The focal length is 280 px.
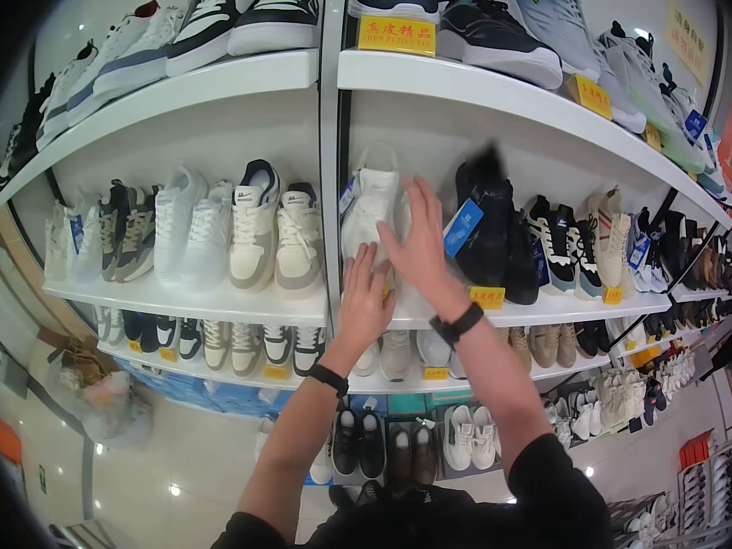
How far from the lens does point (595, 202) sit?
1.811 ft

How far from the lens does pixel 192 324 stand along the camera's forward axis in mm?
784

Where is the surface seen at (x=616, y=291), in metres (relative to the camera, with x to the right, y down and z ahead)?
(0.634, 0.043, 0.502)

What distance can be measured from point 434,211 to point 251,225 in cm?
31.3

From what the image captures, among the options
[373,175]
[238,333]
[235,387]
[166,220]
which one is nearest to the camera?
[373,175]

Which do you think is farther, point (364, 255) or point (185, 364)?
point (185, 364)

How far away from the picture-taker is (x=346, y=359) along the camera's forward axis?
0.430 m

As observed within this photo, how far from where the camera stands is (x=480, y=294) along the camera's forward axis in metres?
0.494

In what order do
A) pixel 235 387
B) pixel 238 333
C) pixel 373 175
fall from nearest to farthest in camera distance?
pixel 373 175 < pixel 238 333 < pixel 235 387

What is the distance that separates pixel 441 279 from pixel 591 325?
0.953 meters

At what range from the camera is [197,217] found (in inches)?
19.85

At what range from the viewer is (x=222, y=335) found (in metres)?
0.770

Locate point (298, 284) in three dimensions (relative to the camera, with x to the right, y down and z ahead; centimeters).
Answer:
(-11.8, 1.8, 48.4)

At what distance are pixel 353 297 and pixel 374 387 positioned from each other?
18.90 inches

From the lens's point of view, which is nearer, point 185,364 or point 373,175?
point 373,175

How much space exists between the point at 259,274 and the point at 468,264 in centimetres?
38.6

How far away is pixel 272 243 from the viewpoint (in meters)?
0.524

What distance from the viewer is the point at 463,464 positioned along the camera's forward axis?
81.3 centimetres

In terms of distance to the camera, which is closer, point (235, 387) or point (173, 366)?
point (173, 366)

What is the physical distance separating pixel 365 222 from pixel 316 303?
167 millimetres

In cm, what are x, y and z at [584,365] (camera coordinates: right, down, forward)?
(80.5, 34.2, 76.9)

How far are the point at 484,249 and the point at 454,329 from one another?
0.627 ft

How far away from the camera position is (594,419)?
0.819 m
